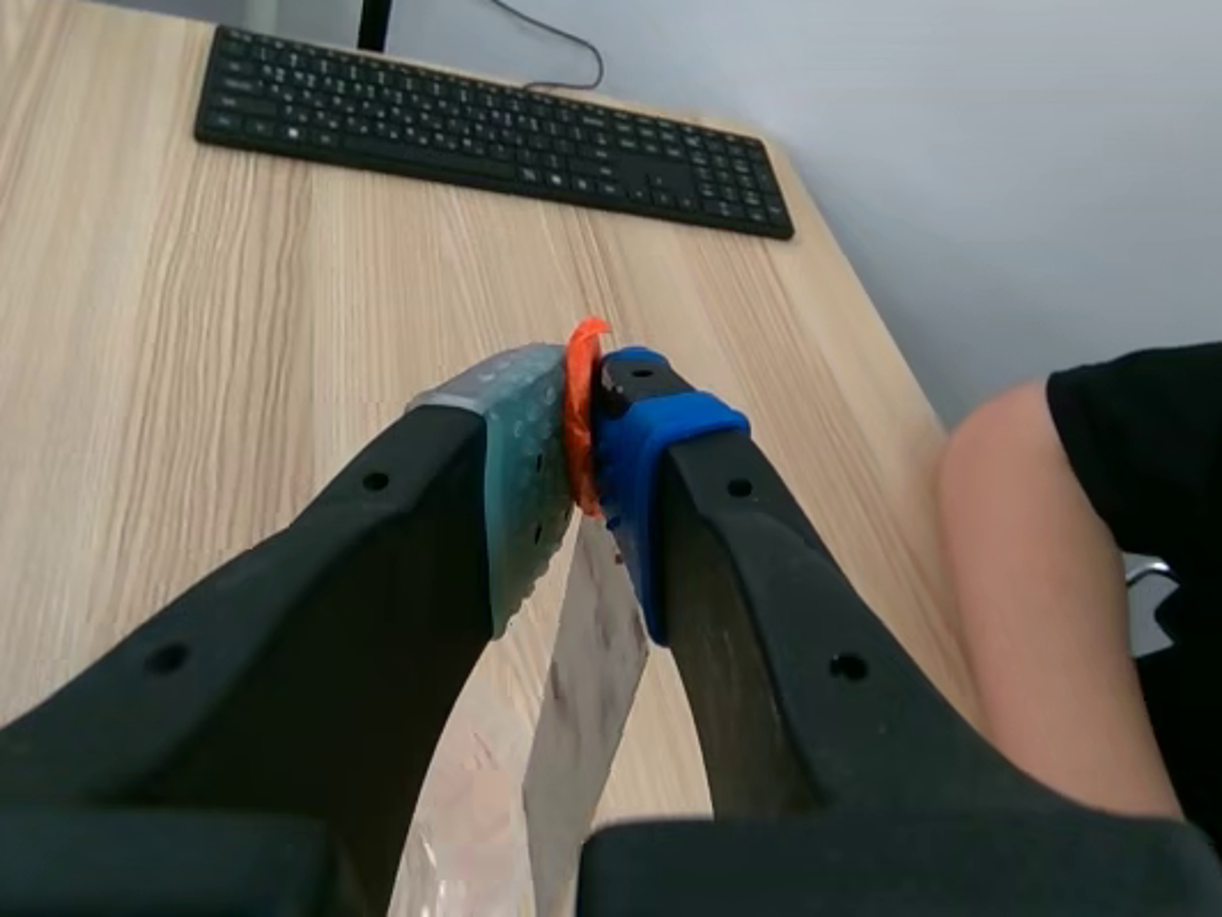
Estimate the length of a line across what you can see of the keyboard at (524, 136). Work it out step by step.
Real span ≈ 41.1 cm
Edges: (204, 83), (775, 179)
Span in the image = √((775 − 204)² + (179 − 83)²) = 579 px
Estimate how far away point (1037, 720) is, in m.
0.413
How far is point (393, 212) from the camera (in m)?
0.556
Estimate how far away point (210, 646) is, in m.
0.064
